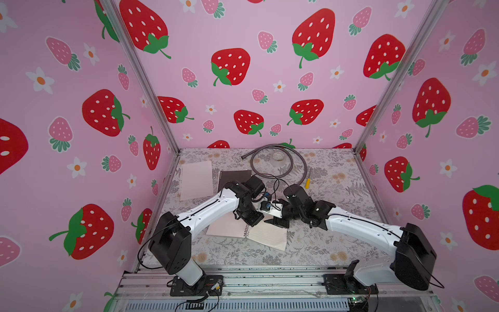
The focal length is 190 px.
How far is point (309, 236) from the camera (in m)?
0.881
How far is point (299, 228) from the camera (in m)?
0.911
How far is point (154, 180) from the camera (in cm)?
102.5
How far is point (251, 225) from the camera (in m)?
0.704
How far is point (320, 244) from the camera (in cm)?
86.2
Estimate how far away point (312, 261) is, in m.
0.815
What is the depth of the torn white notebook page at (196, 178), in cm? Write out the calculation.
Endpoints: (180, 179), (212, 178)
Actual span ≈ 18.0 cm
Span in pixels = √((212 - 180)² + (179 - 178)²) = 32 px
Distance from the camera = focal length × actual span / span in pixels = 190 × 18.0 / 32 = 106.9 cm
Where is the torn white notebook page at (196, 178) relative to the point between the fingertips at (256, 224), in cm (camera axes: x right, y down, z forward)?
-34.7, -18.0, 28.5
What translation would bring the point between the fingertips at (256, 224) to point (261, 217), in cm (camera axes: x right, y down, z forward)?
1.9, -5.4, -9.1
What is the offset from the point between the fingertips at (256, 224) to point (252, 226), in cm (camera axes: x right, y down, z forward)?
-1.3, -2.7, -10.5
